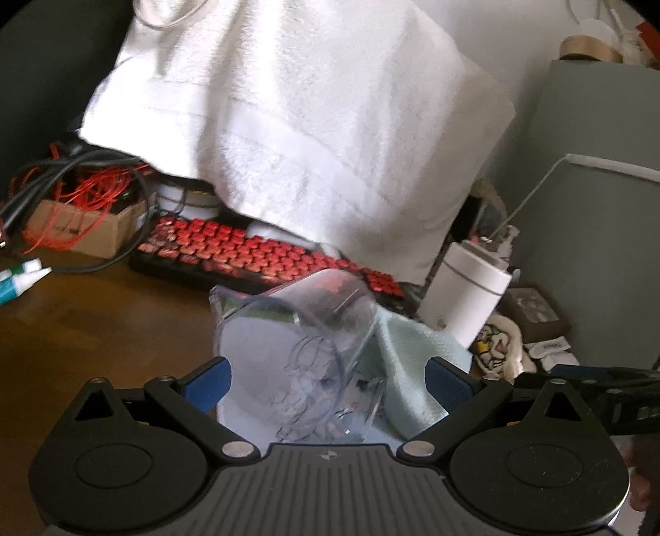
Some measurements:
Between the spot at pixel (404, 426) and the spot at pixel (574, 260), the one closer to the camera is the spot at pixel (404, 426).
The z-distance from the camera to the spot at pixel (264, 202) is fifteen inches.
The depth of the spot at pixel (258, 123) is thirteen inches.
